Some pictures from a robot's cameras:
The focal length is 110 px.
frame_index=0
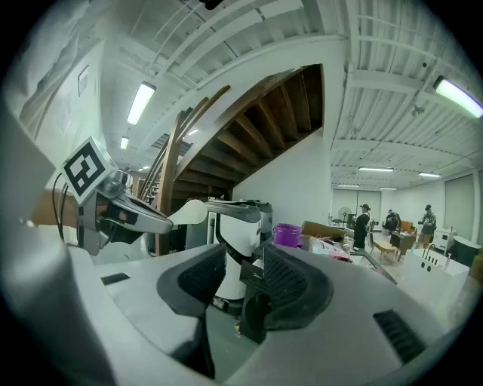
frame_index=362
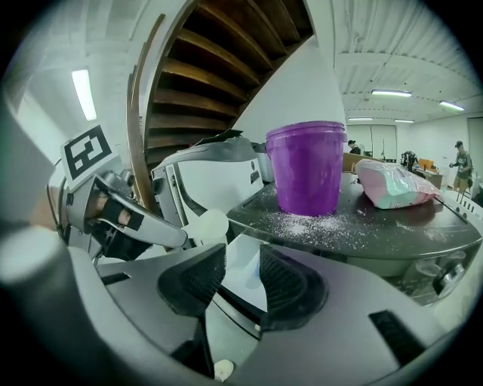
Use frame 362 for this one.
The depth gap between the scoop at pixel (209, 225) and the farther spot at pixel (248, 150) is 0.5 m.
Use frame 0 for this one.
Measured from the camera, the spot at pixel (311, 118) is 1.6 m away.
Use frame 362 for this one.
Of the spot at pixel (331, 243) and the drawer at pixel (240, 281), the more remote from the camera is the drawer at pixel (240, 281).
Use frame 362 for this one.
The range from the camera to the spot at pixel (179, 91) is 0.8 m.
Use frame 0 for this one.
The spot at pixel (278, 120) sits 1.4 m from the camera.
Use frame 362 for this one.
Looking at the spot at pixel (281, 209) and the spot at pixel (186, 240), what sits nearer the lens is the spot at pixel (186, 240).
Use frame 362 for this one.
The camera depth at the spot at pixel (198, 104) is 1.0 m.
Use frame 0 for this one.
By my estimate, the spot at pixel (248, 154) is 1.8 m from the camera.
